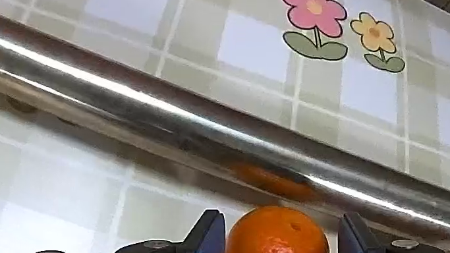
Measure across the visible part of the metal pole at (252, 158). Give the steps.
Actual span ≈ 2.5 cm
Endpoints: (243, 183), (266, 122)
Apparent span = √((266 - 243)² + (183 - 122)²) = 65 px
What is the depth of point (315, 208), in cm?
19.8
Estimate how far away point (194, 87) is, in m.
0.212
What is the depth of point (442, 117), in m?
0.273
